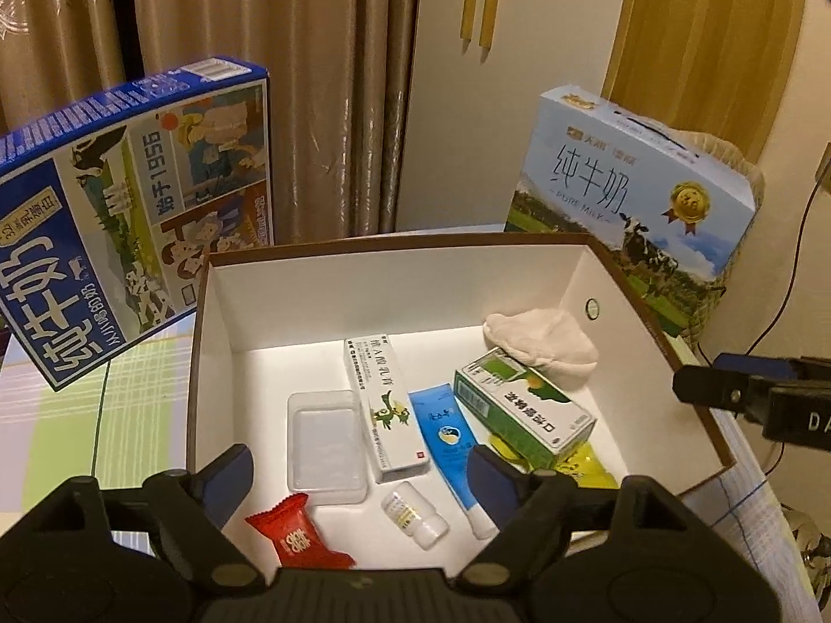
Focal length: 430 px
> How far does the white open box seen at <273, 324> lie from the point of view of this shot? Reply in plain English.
Maybe 372 mm.
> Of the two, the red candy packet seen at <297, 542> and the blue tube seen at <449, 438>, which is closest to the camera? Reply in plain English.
I'd say the red candy packet.
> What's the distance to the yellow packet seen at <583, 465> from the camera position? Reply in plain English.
310 mm.
